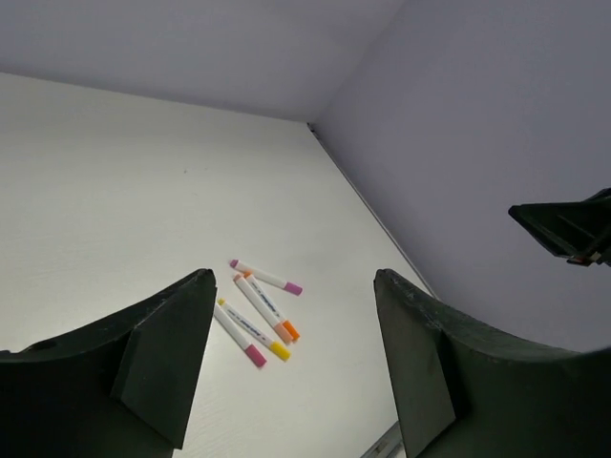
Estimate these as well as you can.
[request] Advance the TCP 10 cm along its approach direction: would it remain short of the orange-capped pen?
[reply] yes
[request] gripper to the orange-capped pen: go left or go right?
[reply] left
